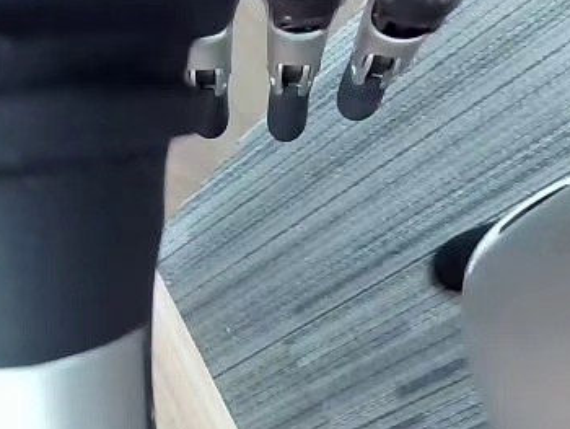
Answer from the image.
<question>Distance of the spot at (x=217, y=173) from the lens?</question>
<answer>Roughly 68.6 cm.</answer>
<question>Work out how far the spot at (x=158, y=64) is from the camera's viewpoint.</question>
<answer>Roughly 5.6 cm.</answer>
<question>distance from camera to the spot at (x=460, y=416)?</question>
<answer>Roughly 56.7 cm.</answer>
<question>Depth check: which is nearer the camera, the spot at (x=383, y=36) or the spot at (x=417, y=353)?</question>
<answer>The spot at (x=383, y=36).</answer>
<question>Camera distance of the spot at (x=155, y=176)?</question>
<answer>Roughly 6.2 cm.</answer>
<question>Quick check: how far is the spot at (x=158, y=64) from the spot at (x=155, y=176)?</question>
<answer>Roughly 1.4 cm.</answer>
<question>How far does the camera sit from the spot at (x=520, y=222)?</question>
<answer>Roughly 17.4 cm.</answer>
